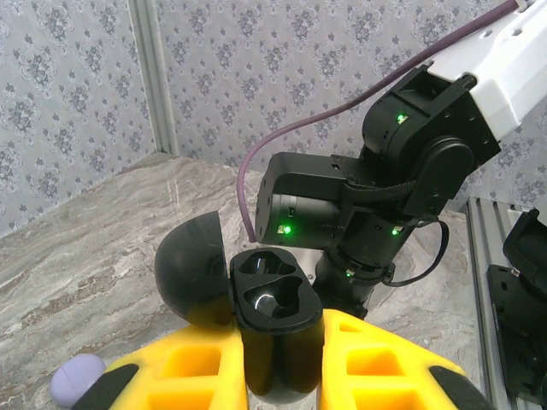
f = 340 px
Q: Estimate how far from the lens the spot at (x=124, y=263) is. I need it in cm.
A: 49.3 cm.
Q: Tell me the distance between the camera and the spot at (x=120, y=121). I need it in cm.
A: 75.4 cm.
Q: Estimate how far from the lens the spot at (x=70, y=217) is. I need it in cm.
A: 59.5 cm.
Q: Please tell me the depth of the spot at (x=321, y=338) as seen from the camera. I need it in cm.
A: 7.5 cm.
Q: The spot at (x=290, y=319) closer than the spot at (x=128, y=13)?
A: Yes.
